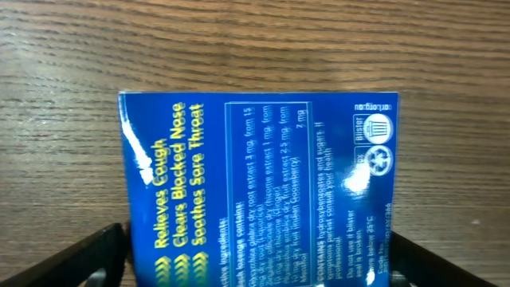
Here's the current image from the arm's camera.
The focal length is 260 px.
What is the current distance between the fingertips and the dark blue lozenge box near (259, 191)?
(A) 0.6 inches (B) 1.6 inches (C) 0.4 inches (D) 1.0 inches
(D)
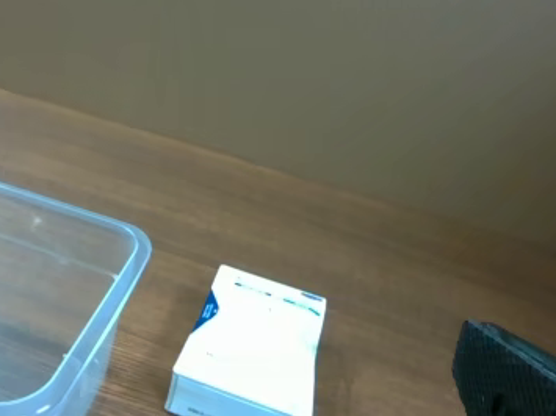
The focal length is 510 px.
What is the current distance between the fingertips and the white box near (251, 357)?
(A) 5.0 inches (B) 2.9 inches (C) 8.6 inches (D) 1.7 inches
(C)
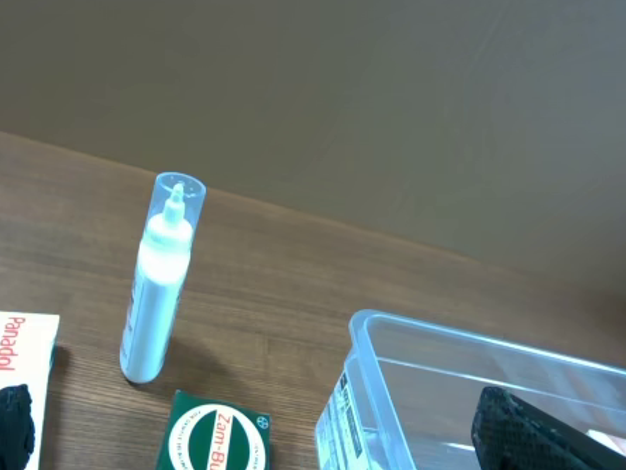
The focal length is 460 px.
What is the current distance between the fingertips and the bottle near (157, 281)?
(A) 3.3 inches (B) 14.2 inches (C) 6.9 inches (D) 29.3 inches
(C)
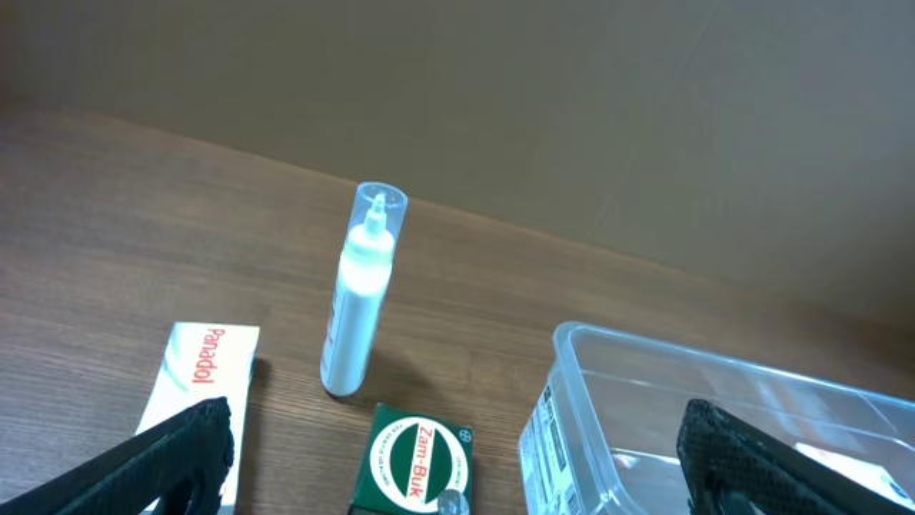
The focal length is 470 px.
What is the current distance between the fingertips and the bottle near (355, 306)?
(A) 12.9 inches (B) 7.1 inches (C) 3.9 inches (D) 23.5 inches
(B)
